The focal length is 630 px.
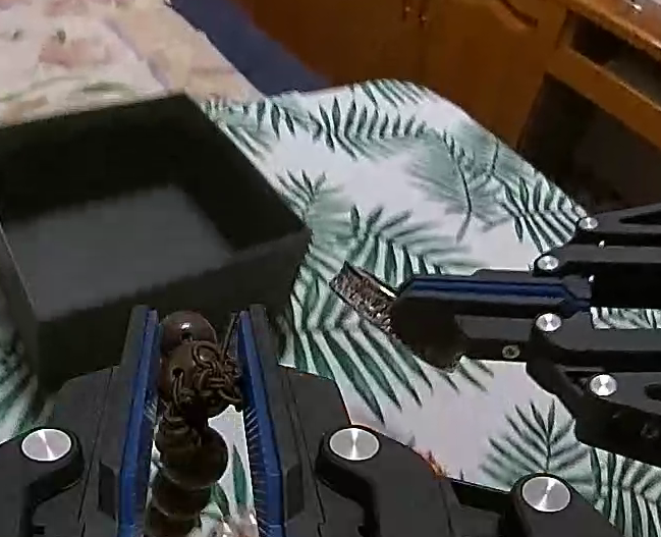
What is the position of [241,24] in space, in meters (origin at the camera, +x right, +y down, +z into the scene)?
(-0.178, -0.512, 1.243)

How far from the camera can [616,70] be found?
1.185 m

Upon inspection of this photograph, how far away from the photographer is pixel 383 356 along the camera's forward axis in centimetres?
31.8

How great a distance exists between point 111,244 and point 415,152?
0.241 metres

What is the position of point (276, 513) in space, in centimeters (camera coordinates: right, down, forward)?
(-0.6, 3.2, 7.8)

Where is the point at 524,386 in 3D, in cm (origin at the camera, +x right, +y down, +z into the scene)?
(10.6, 6.6, 32.7)

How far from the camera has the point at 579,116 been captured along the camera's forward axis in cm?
147.0

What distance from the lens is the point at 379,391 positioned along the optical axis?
0.992 feet

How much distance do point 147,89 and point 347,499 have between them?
993 millimetres

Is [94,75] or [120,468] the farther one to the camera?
[94,75]

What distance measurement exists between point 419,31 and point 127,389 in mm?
1546

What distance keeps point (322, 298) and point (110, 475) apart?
0.258 meters

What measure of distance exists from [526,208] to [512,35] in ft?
3.306

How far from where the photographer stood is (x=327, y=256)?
0.359 metres

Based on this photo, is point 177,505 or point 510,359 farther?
point 510,359

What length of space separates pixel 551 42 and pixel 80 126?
1.186 metres

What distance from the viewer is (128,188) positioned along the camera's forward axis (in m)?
0.348

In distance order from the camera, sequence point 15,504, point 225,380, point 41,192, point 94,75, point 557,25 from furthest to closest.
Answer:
1. point 557,25
2. point 94,75
3. point 41,192
4. point 225,380
5. point 15,504

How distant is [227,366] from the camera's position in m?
0.117

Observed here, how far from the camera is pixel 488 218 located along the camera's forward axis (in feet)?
1.402

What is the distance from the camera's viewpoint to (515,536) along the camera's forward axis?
0.248 feet

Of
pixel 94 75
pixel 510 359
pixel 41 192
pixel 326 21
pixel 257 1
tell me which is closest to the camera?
pixel 510 359

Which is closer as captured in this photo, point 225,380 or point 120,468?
point 120,468
